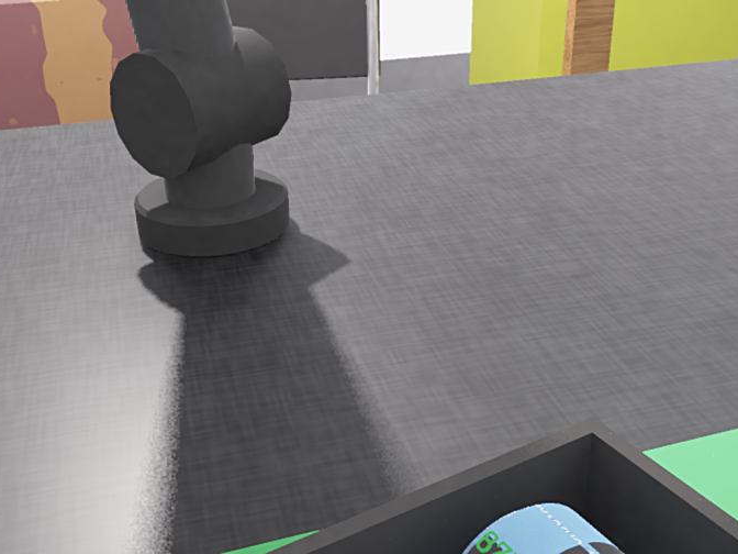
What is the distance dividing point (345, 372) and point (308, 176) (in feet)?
1.20

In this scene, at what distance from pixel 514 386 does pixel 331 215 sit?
12.14 inches

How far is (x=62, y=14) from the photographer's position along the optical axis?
2.03 m

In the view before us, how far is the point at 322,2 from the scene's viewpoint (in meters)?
2.33

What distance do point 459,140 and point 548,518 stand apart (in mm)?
704

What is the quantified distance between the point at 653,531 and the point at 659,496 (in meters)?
0.02

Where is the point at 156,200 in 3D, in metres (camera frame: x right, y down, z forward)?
(-0.183, -0.066, 0.801)

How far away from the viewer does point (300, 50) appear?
93.73 inches

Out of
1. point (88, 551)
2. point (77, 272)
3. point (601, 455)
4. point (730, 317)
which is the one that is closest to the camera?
point (601, 455)

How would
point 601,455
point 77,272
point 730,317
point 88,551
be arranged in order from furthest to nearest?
1. point 77,272
2. point 730,317
3. point 88,551
4. point 601,455

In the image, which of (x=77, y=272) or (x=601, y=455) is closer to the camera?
(x=601, y=455)

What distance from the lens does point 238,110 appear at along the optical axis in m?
0.75

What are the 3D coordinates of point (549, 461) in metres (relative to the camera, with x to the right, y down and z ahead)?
(0.082, 0.084, 0.425)

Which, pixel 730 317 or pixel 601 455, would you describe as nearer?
pixel 601 455

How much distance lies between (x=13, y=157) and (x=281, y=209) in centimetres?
38.2

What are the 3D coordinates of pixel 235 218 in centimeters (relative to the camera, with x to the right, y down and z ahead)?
(-11.0, -4.9, 76.8)

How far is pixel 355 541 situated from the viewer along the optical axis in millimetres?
378

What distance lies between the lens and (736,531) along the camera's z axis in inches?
14.74

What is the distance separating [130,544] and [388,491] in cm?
13.9

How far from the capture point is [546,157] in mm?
978

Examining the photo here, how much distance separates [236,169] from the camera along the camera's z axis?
30.76 inches

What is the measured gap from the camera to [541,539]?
363mm
